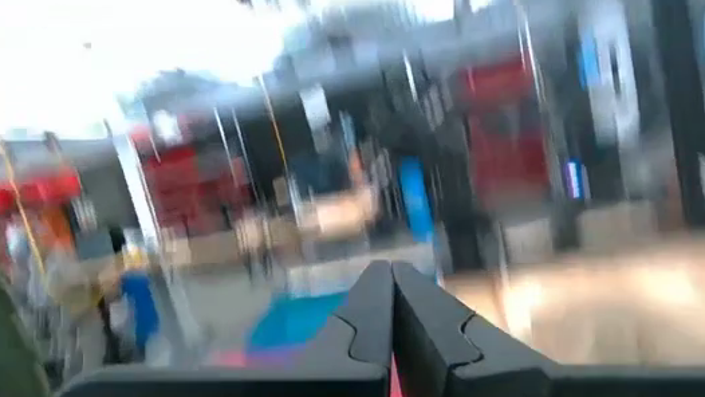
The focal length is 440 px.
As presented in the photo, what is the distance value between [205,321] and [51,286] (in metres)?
1.291

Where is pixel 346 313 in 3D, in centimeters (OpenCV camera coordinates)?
(-0.1, 2.0, 7.5)

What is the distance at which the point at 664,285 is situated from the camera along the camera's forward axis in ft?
1.895

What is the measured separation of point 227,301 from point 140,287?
711 millimetres

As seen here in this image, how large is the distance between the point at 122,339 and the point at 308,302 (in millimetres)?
3025

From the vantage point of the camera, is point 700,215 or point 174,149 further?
point 174,149

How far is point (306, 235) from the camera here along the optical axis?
214.0 centimetres

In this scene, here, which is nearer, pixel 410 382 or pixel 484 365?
pixel 484 365

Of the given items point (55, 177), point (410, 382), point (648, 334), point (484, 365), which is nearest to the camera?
point (484, 365)

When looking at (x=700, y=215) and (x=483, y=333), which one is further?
(x=700, y=215)

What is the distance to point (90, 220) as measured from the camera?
9.563 ft

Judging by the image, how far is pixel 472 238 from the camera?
2.531ft

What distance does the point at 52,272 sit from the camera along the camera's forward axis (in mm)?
2620

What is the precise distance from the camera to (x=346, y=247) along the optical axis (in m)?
3.005

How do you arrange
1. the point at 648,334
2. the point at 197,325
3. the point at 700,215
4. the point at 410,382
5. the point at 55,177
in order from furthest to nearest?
the point at 197,325 > the point at 55,177 > the point at 700,215 > the point at 648,334 > the point at 410,382

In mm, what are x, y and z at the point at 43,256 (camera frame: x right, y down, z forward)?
(-1904, 359, 2634)

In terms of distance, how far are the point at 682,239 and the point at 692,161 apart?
0.133m

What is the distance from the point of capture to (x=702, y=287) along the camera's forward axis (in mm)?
549

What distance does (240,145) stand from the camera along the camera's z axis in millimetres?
3722

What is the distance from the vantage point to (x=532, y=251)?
75.4 cm

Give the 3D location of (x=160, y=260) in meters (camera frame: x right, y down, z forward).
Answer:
(-1.078, 0.350, 2.412)

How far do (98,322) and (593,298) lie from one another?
3180 mm

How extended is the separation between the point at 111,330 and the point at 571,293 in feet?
10.625
